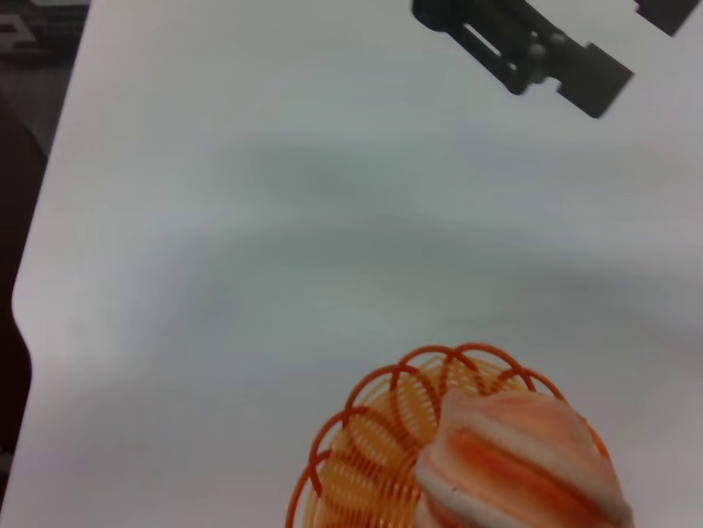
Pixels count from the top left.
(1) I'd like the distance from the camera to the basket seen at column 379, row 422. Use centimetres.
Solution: Its depth is about 30.0 cm.
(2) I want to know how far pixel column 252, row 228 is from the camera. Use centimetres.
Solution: 41.1 cm or so.
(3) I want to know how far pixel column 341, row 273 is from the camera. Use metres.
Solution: Maybe 0.388 m.
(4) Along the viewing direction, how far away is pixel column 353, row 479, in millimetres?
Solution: It's roughly 293 mm from the lens.
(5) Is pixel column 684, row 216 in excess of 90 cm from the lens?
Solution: No
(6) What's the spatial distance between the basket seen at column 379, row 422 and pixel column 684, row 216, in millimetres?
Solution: It comes to 229 mm.
